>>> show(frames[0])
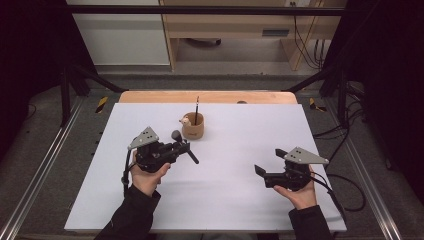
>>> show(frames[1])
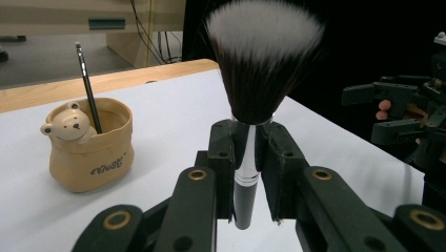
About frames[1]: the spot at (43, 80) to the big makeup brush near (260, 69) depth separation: 131.2 centimetres
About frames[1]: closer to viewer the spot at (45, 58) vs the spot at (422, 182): The spot at (422, 182)
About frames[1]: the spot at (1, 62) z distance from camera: 141.6 centimetres
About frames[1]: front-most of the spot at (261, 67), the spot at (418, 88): The spot at (261, 67)
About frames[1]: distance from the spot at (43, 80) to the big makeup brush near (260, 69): 173.7 centimetres
